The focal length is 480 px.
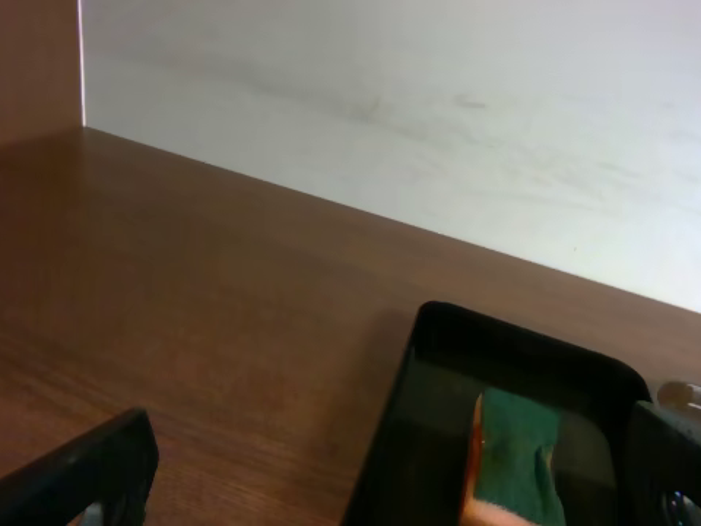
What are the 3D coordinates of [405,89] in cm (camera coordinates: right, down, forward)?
(6.9, -21.5, 58.4)

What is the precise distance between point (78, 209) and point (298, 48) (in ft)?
1.041

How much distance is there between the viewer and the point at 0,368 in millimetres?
320

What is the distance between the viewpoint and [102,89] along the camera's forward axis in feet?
2.334

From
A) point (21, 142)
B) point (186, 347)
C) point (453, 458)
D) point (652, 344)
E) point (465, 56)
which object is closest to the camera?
point (453, 458)

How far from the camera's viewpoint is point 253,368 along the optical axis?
35.9 cm

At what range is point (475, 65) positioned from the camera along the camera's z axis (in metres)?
0.549

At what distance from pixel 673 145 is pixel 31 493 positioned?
25.02 inches

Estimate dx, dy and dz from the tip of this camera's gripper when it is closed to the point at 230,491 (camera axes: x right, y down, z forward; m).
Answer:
(-0.075, 0.094, 0.176)

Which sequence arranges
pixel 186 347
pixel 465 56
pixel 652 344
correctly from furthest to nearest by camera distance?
pixel 465 56
pixel 652 344
pixel 186 347

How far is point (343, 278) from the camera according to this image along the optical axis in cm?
49.4

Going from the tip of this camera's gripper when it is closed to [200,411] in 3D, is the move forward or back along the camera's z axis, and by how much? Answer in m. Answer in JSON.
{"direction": "forward", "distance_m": 0.222}

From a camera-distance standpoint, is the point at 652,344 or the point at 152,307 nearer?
the point at 152,307

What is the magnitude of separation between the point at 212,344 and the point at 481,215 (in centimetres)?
39.2

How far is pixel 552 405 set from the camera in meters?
0.372

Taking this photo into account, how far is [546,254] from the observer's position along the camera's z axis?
24.12 inches

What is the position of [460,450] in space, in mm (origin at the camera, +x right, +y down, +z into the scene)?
(76, 129, 319)

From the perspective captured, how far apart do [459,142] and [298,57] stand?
0.755 ft

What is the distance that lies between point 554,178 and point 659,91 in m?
0.146

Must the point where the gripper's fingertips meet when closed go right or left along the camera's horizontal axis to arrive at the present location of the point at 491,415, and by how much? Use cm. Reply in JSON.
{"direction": "right", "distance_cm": 8.7}

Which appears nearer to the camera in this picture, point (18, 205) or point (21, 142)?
point (18, 205)

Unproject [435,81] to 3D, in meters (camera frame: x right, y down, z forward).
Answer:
(0.104, -0.221, 0.569)

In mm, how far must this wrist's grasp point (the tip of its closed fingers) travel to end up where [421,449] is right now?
242

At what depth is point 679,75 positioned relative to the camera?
1.603 feet

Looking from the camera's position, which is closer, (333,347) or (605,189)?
(333,347)

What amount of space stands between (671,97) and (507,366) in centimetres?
36.9

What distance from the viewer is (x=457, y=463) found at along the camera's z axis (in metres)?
0.309
